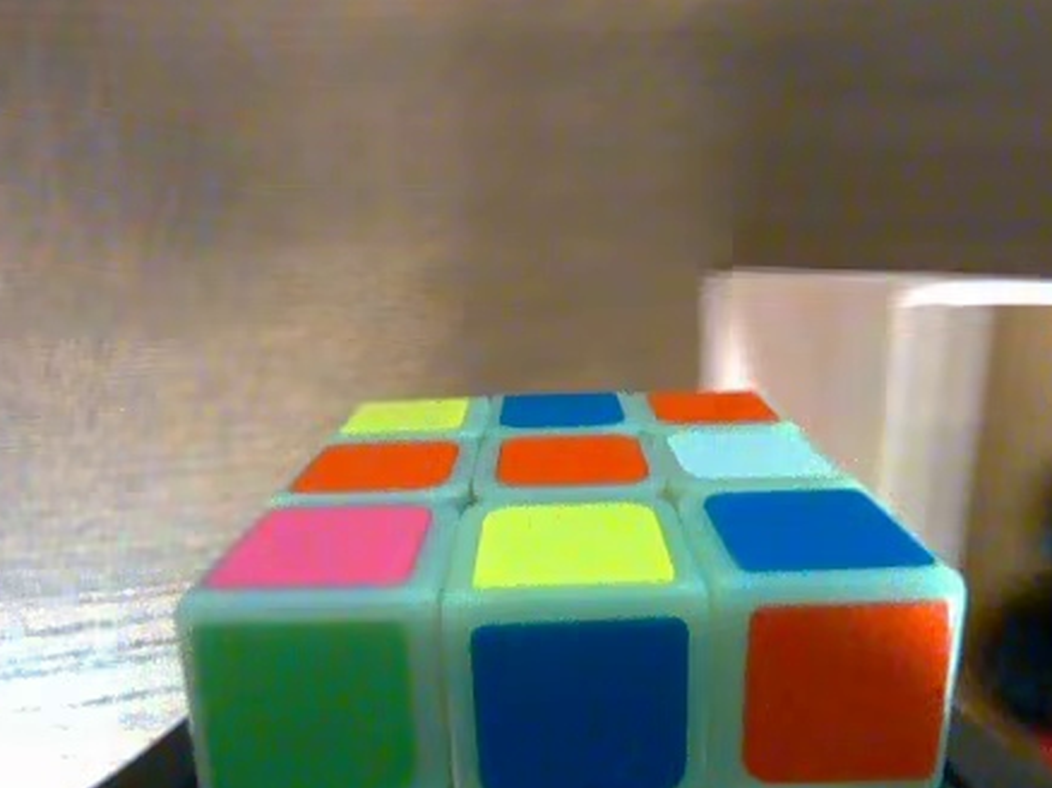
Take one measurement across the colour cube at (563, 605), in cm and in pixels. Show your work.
Physical size ≈ 5.6 cm
Edge pixels: (181, 607), (961, 603)
Apparent size = √((961 − 181)² + (607 − 603)²) = 780 px
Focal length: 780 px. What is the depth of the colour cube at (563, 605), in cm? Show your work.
Distance from the camera = focal length × physical size / apparent size = 780 × 5.6 / 780 = 5.6 cm
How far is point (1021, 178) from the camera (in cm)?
20.2
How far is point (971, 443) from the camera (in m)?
0.21
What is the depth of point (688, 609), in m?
0.06
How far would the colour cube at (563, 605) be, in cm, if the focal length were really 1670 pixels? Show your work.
Distance from the camera = focal length × physical size / apparent size = 1670 × 5.6 / 780 = 12.0 cm
